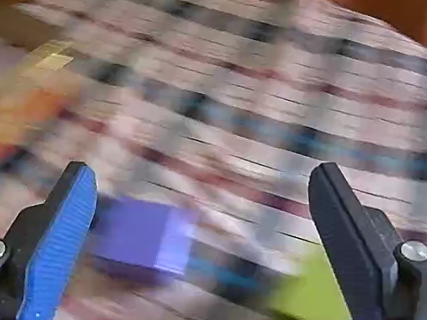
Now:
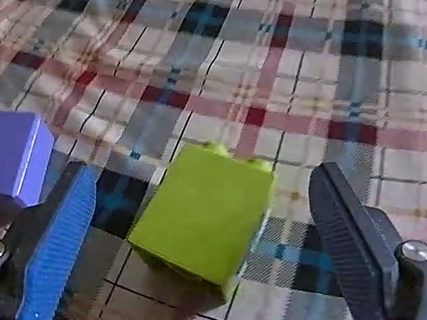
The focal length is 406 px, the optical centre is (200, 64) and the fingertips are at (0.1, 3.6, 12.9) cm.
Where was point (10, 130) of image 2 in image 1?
[150, 217]
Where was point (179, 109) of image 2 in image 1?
[290, 213]
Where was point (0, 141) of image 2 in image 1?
[142, 225]
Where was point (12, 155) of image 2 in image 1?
[152, 237]
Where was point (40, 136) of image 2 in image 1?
[175, 224]
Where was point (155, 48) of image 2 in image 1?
[266, 161]
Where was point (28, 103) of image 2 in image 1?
[158, 193]
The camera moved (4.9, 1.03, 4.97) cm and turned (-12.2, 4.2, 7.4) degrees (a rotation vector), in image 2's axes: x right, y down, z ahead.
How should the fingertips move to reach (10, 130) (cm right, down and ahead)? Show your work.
In image 1: (150, 217)
Lens distortion: too large to triangulate
Estimated depth ≈ 14.7 cm
Right of the camera ≈ -7.5 cm
Down from the camera ≈ 2.6 cm
Offset = (right, down, depth) - fingertips = (-7.5, 2.6, 14.7) - (0.1, 3.6, 12.9) = (-7.6, -1.0, 1.8) cm
Between the fingers? no
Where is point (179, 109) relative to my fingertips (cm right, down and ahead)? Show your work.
In image 1: (290, 213)
Lens distortion: too large to triangulate
Estimated depth ≈ 17.2 cm
Right of the camera = (x - centre x) * depth / focal length = (179 - 200) * 17.2 / 406 = -0.9 cm
Down from the camera = (y - centre y) * depth / focal length = (109 - 64) * 17.2 / 406 = 1.9 cm
Offset = (right, down, depth) - fingertips = (-0.9, 1.9, 17.2) - (0.1, 3.6, 12.9) = (-1.0, -1.7, 4.3) cm
Between the fingers? no
